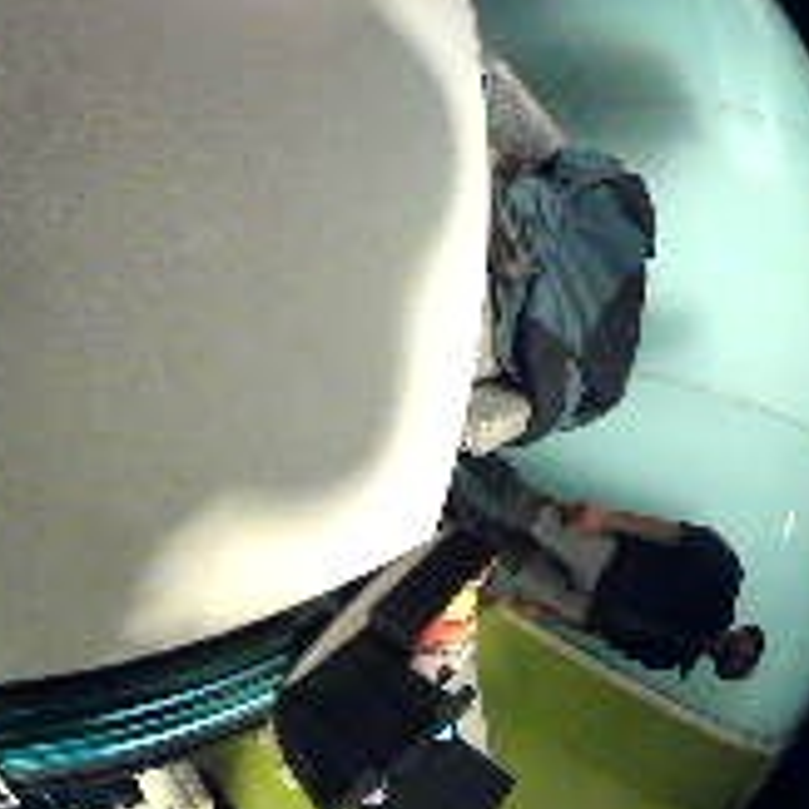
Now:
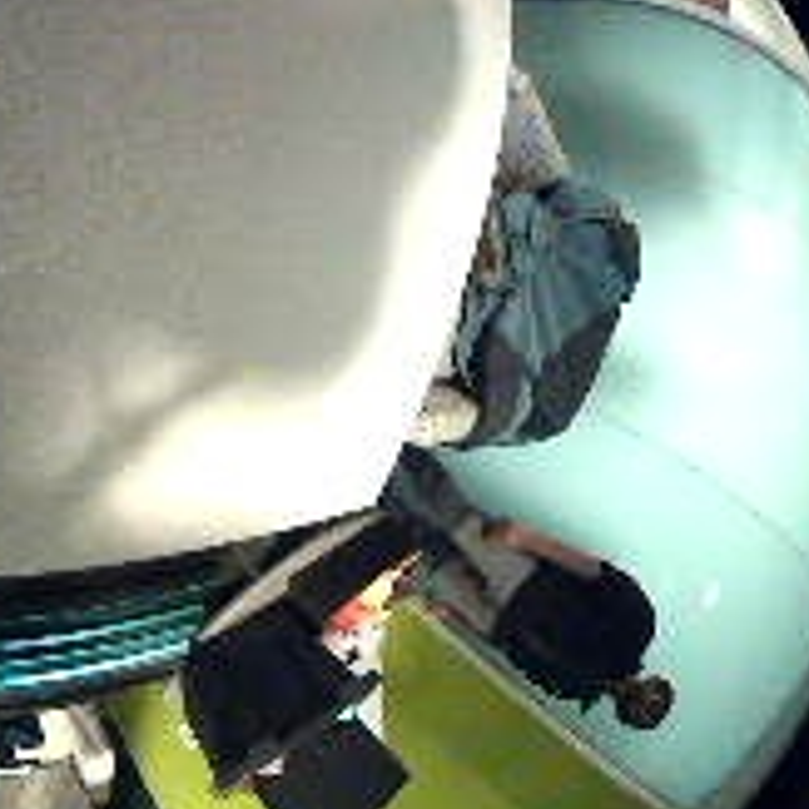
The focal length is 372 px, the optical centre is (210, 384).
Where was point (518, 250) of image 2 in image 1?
[535, 234]
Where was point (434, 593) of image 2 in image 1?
[521, 593]
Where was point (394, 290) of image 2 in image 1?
[420, 335]
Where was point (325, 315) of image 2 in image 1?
[360, 378]
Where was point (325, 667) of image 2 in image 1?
[416, 692]
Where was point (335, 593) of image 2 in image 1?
[417, 615]
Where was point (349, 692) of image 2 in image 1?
[446, 711]
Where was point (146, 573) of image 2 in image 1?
[230, 633]
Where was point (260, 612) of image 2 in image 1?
[343, 648]
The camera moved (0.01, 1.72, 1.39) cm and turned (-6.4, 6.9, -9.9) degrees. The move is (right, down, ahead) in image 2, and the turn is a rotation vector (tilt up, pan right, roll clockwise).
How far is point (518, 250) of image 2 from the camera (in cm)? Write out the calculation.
Same point in image 1: (535, 234)
Lens distortion: too large to triangulate
Estimated depth ≈ 65.6 cm
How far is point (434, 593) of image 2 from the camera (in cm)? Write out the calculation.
Same point in image 1: (521, 593)
Lens distortion: too large to triangulate
Estimated depth ≈ 113.2 cm
